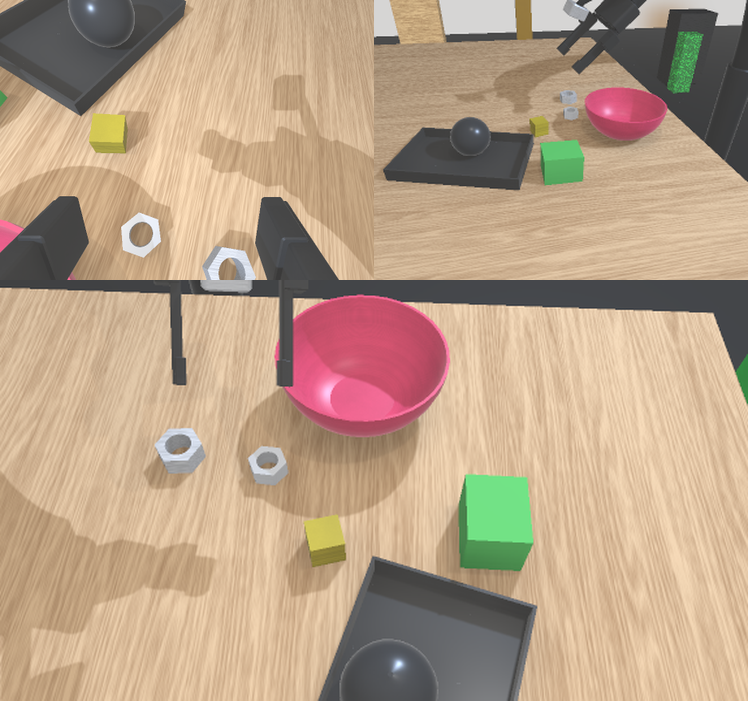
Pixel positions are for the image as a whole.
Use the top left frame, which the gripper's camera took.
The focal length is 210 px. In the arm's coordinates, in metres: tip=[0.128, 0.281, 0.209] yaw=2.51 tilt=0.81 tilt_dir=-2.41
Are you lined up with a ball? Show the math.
Ball: at (102, 16)
Spot straight below the gripper: (157, 227)
Gap right in the picture ~ -0.073 m
Gap up in the picture ~ 0.202 m
Picture right, in the arm's axes = (cos(yaw), sin(yaw)) = (cos(2.51), sin(2.51)) = (-0.807, 0.590)
Picture up, in the arm's axes = (-sin(yaw), cos(yaw)) = (-0.590, -0.807)
Move = gap right * picture right + gap up * picture up = -0.073 * (-0.807, 0.590) + 0.202 * (-0.590, -0.807) = (-0.060, -0.206) m
New position = tip + move = (0.128, 0.281) + (-0.060, -0.206) = (0.068, 0.075) m
Length of the move = sqrt((-0.060)**2 + (-0.206)**2) = 0.215 m
Lined up (within 0.02 m)? 0.215 >= 0.02, so no
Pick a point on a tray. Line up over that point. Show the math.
Tray: at (67, 54)
Spot straight below the gripper: (157, 227)
Gap right in the picture ~ -0.122 m
Gap up in the picture ~ 0.196 m
Picture right, in the arm's axes = (cos(yaw), sin(yaw)) = (cos(2.51), sin(2.51)) = (-0.807, 0.590)
Picture up, in the arm's axes = (-sin(yaw), cos(yaw)) = (-0.590, -0.807)
Move = gap right * picture right + gap up * picture up = -0.122 * (-0.807, 0.590) + 0.196 * (-0.590, -0.807) = (-0.017, -0.230) m
New position = tip + move = (0.128, 0.281) + (-0.017, -0.230) = (0.111, 0.051) m
Length of the move = sqrt((-0.017)**2 + (-0.230)**2) = 0.231 m
Lined up before the move (within 0.02 m)? 0.231 >= 0.02, so no
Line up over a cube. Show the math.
Cube: at (108, 133)
Spot straight below the gripper: (157, 227)
Gap right in the picture ~ -0.052 m
Gap up in the picture ~ 0.082 m
Picture right, in the arm's axes = (cos(yaw), sin(yaw)) = (cos(2.51), sin(2.51)) = (-0.807, 0.590)
Picture up, in the arm's axes = (-sin(yaw), cos(yaw)) = (-0.590, -0.807)
Move = gap right * picture right + gap up * picture up = -0.052 * (-0.807, 0.590) + 0.082 * (-0.590, -0.807) = (-0.006, -0.097) m
New position = tip + move = (0.128, 0.281) + (-0.006, -0.097) = (0.122, 0.184) m
Length of the move = sqrt((-0.006)**2 + (-0.097)**2) = 0.097 m
Lined up before the move (within 0.02 m)? 0.097 >= 0.02, so no
